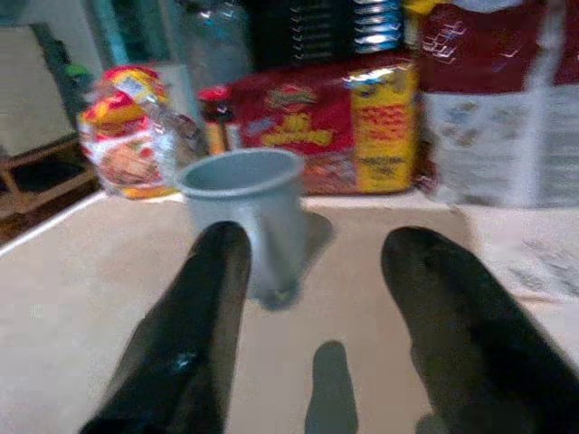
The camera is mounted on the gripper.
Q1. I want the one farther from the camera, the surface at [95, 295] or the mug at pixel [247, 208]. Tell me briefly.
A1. The surface at [95, 295].

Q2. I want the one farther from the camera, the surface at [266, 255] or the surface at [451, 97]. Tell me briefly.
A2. The surface at [451, 97].

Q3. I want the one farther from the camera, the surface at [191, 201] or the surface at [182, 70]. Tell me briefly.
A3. The surface at [182, 70].

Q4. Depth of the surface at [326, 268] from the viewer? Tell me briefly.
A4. 26.1 cm.

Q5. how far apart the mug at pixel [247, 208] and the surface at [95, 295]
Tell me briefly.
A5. Best guess: 14.4 cm.

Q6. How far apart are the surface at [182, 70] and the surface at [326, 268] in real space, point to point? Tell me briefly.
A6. Somewhere around 38.2 cm.

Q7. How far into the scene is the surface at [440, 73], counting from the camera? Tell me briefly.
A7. 29.5 cm or so.

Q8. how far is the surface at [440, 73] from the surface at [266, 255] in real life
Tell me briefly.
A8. My estimate is 20.7 cm.

